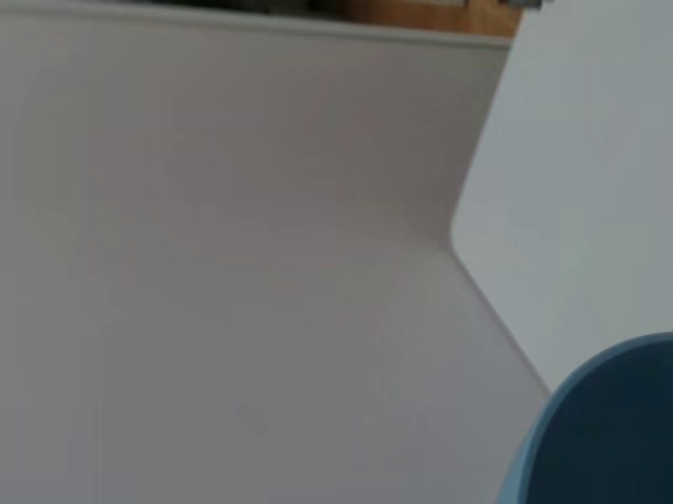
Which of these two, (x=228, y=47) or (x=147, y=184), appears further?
(x=228, y=47)

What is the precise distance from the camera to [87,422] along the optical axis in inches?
18.01

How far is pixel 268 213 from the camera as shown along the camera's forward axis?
0.70m

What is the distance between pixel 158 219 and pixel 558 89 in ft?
1.30

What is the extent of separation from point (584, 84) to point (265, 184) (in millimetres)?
369

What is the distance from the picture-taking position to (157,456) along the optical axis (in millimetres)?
444

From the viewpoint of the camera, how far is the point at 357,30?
1.21 meters

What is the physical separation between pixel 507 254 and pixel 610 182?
0.15 metres

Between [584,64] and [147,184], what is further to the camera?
[147,184]

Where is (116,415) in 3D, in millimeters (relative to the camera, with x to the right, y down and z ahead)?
(-154, 116, 466)

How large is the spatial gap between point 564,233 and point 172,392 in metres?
0.34

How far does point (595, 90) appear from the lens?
484 millimetres

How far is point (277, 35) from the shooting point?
1127 millimetres

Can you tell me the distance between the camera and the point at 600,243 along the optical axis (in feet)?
1.60

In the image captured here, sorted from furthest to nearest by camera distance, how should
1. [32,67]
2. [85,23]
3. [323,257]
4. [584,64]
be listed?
[85,23] > [32,67] > [323,257] > [584,64]

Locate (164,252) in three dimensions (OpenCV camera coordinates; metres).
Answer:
(-0.158, -0.002, 0.617)

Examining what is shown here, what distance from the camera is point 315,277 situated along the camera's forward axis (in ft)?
2.04
